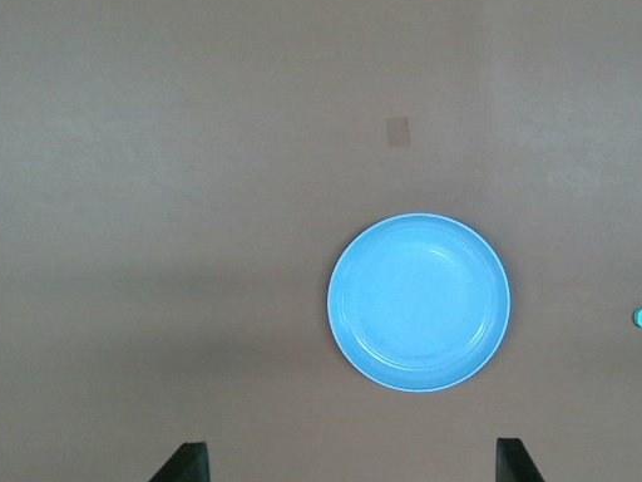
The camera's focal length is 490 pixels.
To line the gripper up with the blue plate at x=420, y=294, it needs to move 4.8 cm right.
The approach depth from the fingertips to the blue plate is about 38.3 cm.
